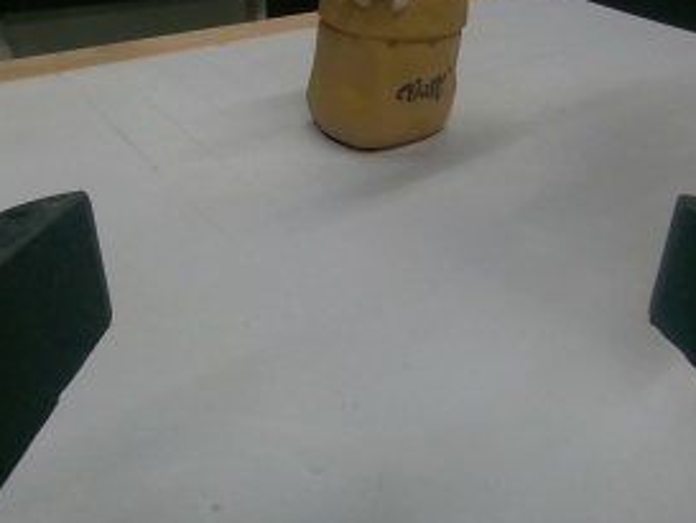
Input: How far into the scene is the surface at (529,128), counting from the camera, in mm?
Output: ~336 millimetres
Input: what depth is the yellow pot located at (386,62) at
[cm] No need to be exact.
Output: ~27 centimetres
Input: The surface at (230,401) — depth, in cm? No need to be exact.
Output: ~17 centimetres
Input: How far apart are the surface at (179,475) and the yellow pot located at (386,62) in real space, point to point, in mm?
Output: ~206 millimetres
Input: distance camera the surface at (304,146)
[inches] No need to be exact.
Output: ~12 inches
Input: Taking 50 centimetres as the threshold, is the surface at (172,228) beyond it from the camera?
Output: No
